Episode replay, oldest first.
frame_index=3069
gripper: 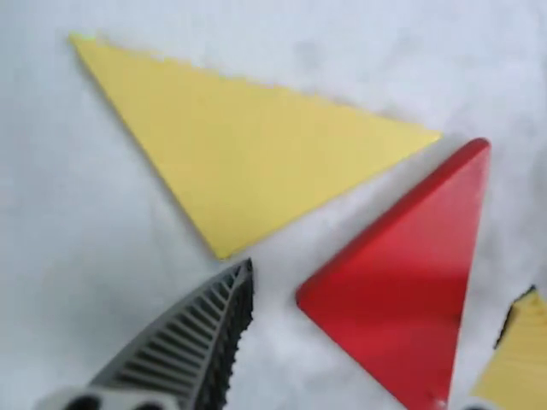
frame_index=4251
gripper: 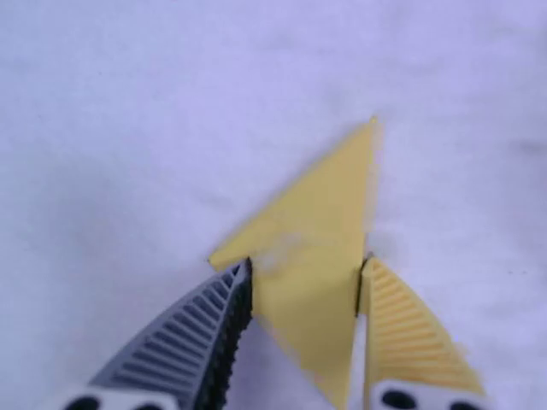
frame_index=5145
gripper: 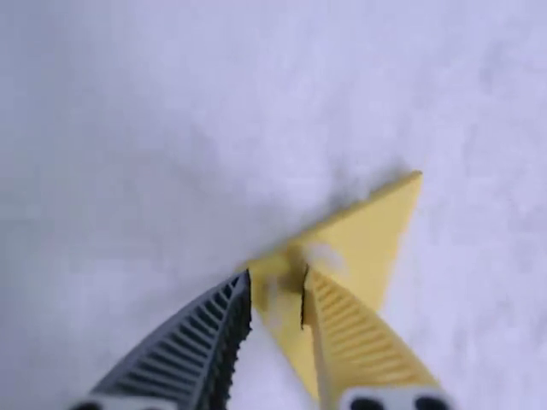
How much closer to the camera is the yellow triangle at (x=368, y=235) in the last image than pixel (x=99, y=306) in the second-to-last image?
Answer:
3.1 cm
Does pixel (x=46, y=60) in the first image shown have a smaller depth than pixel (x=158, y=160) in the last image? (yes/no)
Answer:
Yes
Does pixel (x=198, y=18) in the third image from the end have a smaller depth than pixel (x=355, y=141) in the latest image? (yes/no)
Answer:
Yes
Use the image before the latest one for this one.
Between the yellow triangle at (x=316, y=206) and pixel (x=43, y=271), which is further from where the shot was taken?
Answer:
Pixel (x=43, y=271)
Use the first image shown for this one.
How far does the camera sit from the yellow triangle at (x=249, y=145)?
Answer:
10.2 cm
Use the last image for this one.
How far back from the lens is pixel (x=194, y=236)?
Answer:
12.9 cm
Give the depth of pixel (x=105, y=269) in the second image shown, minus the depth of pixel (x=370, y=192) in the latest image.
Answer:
2.2 cm
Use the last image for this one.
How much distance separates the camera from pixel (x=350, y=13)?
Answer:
11.2 cm
